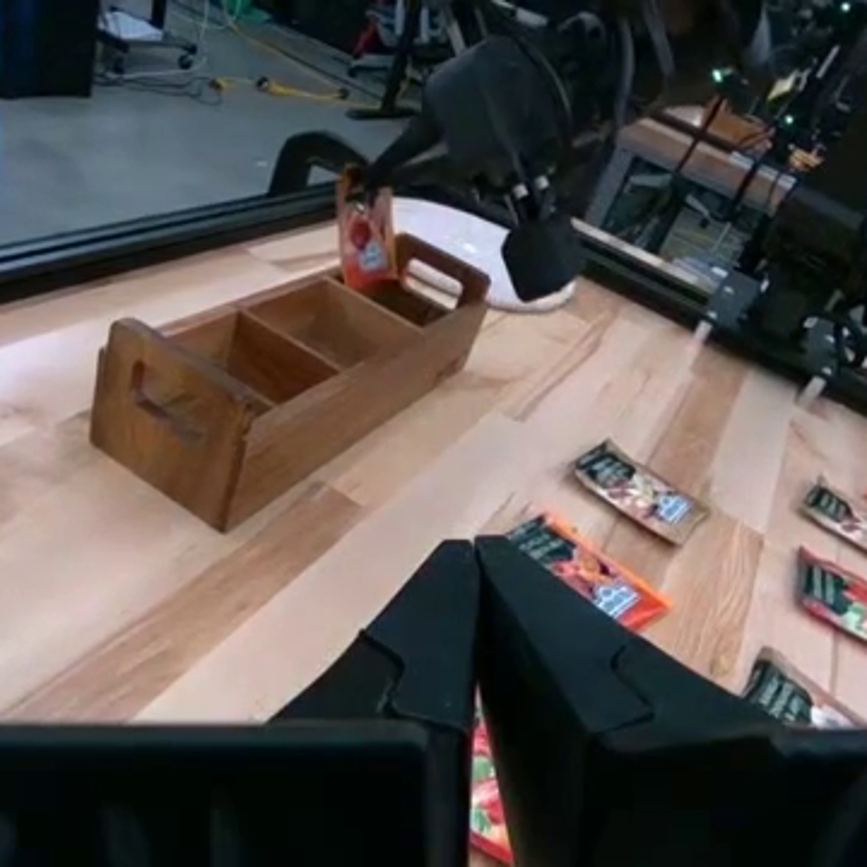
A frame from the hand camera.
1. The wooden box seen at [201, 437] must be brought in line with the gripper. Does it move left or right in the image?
right
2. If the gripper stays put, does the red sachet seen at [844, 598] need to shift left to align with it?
Yep
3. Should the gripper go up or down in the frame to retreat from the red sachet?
up
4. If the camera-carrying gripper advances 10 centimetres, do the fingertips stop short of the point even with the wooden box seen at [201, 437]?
Yep
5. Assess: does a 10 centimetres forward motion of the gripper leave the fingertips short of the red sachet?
Yep
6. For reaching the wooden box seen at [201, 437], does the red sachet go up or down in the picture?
up
